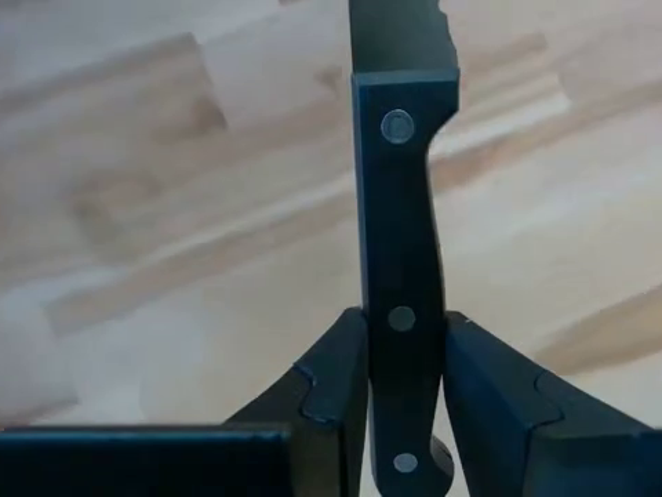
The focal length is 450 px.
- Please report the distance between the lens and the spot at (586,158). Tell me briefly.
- 21 centimeters or so.
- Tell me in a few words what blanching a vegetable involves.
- Brief boiling, then cooling in ice water
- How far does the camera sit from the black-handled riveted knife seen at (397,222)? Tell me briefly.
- Around 9 centimeters.
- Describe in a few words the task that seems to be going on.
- Gripping a knife by its handle
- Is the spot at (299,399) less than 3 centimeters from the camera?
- No
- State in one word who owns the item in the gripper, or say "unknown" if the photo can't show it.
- Unknown
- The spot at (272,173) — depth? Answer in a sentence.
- I'd estimate 20 centimeters.
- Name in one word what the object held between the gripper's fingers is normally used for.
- Cutting
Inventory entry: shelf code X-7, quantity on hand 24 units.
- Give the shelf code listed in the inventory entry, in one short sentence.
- The shelf code is X-7.
